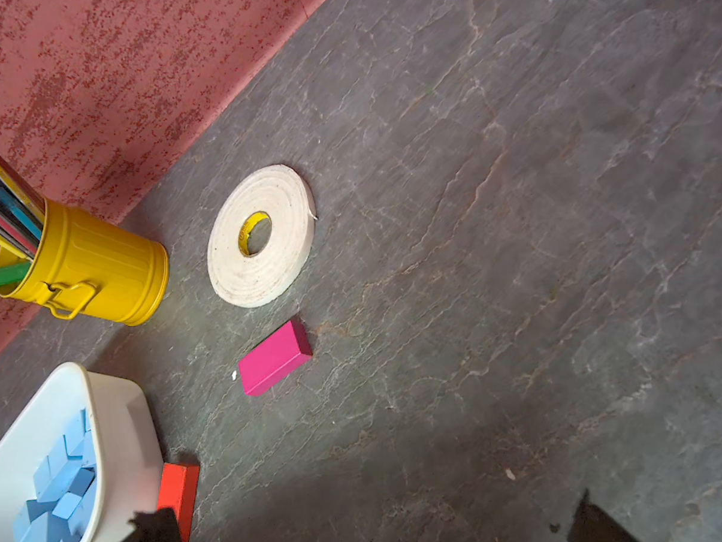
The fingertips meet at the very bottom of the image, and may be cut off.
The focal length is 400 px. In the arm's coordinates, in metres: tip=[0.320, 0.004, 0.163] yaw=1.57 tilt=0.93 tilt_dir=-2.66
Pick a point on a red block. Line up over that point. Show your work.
Red block: pixel (180, 476)
Going straight down, the gripper lands at: (521, 490)
Error right in the picture: about -0.264 m
Error up in the picture: about 0.000 m
Picture right, in the arm's axes = (cos(yaw), sin(yaw)) = (cos(1.57), sin(1.57)) = (0.001, 1.000)
Picture up, in the arm's axes = (-sin(yaw), cos(yaw)) = (-1.000, 0.001)
Move = error right * picture right + error up * picture up = -0.264 * (0.001, 1.000) + 0.000 * (-1.000, 0.001) = (0.000, -0.264) m
New position = tip + move = (0.320, 0.004) + (0.000, -0.264) = (0.320, -0.260) m
Length of the move = sqrt(0.000^2 + (-0.264)^2) = 0.264 m
Already lined up (within 0.02 m)? 0.264 >= 0.02, so no
